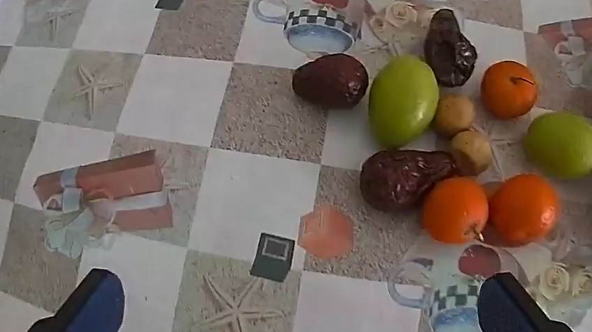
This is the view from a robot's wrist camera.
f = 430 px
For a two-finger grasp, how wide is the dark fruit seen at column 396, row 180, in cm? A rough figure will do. ~3 cm
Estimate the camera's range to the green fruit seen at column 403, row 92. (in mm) ~231 mm
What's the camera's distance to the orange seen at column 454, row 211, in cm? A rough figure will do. ~21 cm
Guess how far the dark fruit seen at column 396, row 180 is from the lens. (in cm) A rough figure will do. ~22 cm
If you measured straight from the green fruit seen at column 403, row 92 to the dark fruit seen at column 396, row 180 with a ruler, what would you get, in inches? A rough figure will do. ~2 in
